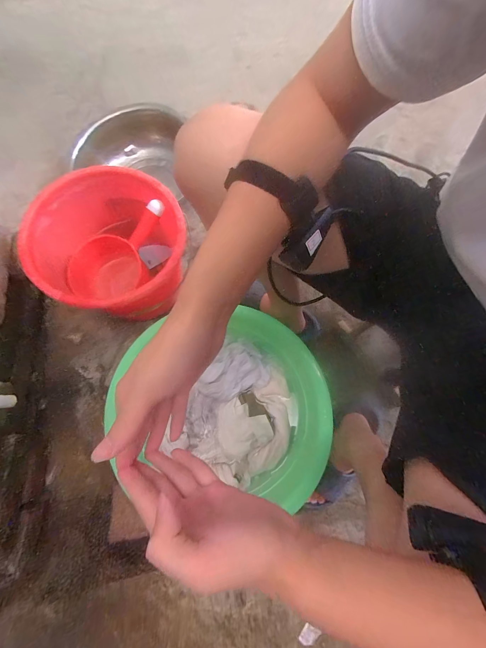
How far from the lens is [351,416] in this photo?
0.661 meters

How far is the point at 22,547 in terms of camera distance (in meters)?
0.607

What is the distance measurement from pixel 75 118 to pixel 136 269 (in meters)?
0.765

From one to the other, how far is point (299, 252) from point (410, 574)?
27.5cm

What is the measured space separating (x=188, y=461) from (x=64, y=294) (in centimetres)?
40.3

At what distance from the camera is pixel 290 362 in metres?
0.635

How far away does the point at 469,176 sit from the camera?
0.238 m

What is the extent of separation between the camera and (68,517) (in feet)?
2.176

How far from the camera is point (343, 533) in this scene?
0.625 metres

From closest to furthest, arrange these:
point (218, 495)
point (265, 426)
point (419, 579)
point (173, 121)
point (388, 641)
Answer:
point (388, 641) → point (419, 579) → point (218, 495) → point (265, 426) → point (173, 121)

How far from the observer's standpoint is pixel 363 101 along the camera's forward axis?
249 millimetres

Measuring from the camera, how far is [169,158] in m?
0.910

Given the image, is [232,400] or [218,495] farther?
[232,400]

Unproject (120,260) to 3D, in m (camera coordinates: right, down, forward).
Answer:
(-0.313, -0.163, 0.707)

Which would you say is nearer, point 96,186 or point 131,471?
point 131,471

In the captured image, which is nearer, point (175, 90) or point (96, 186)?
point (96, 186)

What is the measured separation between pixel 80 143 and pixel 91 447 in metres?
0.865

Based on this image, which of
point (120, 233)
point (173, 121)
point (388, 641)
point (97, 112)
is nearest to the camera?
point (388, 641)

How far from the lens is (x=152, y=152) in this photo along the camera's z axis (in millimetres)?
891

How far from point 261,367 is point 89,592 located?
61.5 cm

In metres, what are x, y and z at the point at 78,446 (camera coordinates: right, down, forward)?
(-0.428, 0.319, 0.718)

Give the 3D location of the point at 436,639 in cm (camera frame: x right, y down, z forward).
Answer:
(11.7, 19.1, 16.8)

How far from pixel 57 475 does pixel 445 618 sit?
2.616 ft
